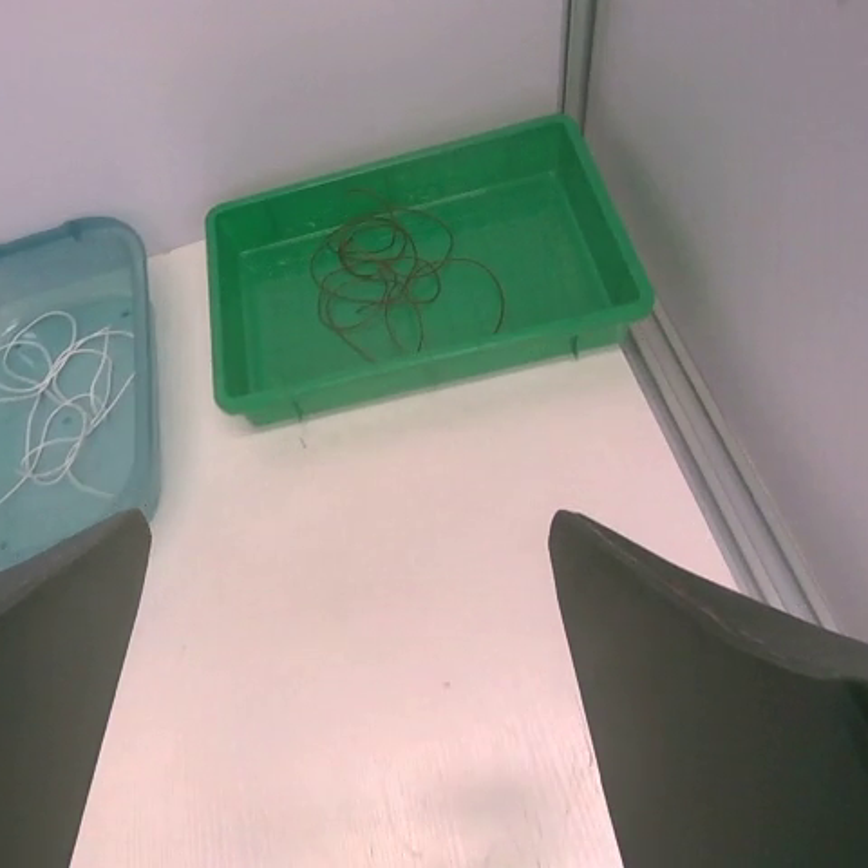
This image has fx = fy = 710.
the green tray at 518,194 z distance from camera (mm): 728
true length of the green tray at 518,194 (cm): 37.6
